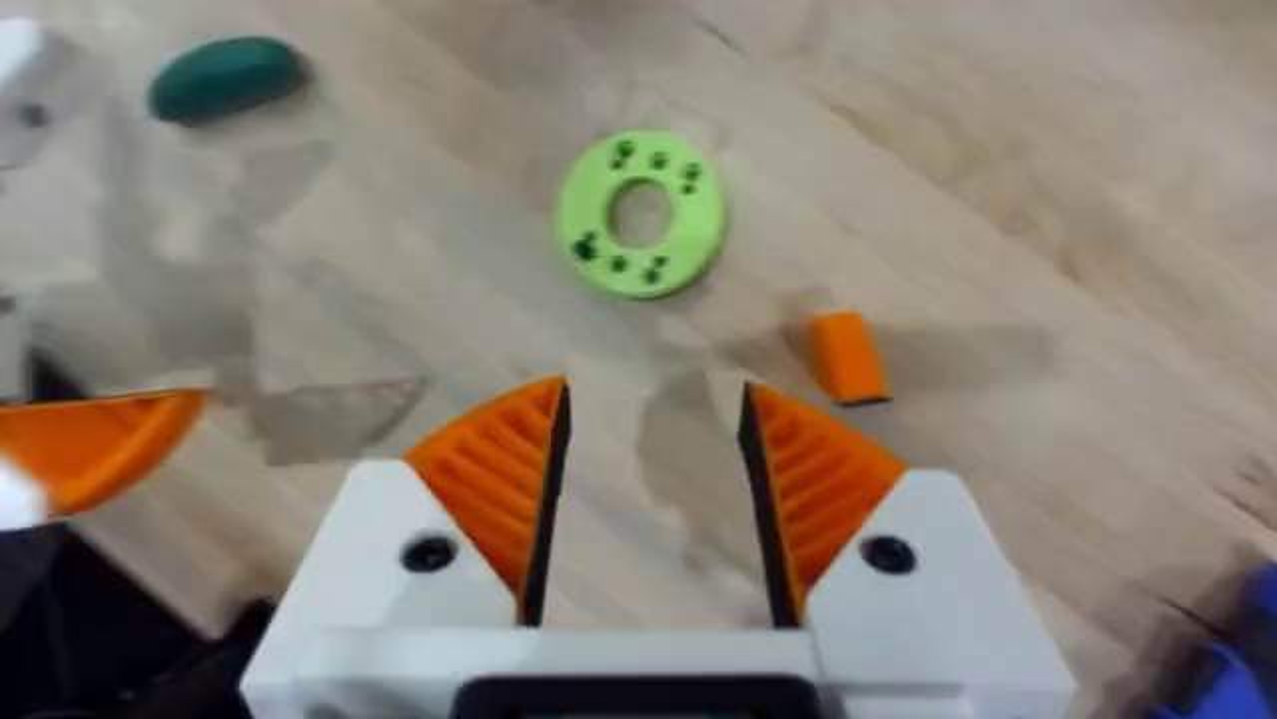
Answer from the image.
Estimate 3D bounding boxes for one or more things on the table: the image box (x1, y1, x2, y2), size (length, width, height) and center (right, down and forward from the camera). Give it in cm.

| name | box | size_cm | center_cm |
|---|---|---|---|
| orange block | [810, 312, 890, 405] | [3.8, 2.2, 9.2] | [9.9, -0.3, 35.6] |
| lime green ring | [557, 130, 726, 300] | [8.8, 8.8, 2.3] | [0.2, -7.8, 39.8] |
| dark green oval object | [150, 38, 305, 126] | [8.6, 3.3, 2.8] | [-23.6, -16.0, 41.9] |

